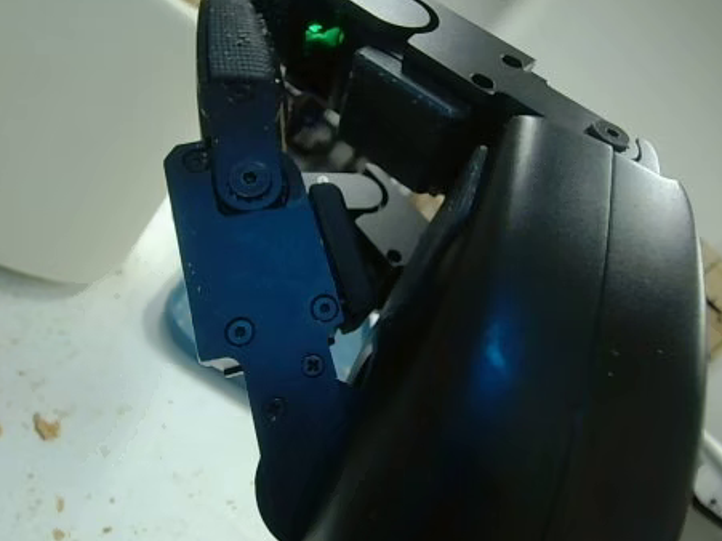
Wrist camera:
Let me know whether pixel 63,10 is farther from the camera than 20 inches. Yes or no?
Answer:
no
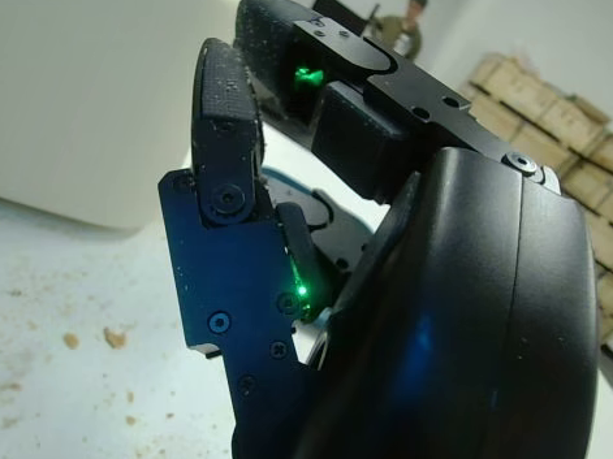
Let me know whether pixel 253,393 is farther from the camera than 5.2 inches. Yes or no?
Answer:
no
